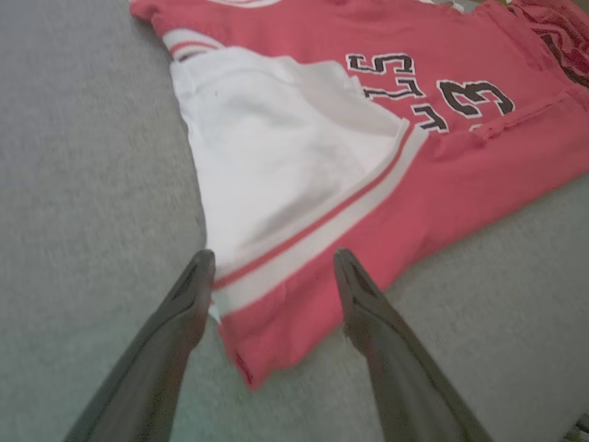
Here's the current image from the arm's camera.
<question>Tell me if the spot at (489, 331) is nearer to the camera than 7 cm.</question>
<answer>Nope</answer>
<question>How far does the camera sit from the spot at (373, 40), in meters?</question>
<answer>0.248</answer>
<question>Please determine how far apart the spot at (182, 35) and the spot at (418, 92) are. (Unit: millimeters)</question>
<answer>164</answer>
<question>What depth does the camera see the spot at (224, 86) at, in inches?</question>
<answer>5.9</answer>
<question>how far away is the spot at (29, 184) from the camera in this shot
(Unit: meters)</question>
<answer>0.116</answer>
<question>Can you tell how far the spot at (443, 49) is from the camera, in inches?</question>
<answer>10.8</answer>
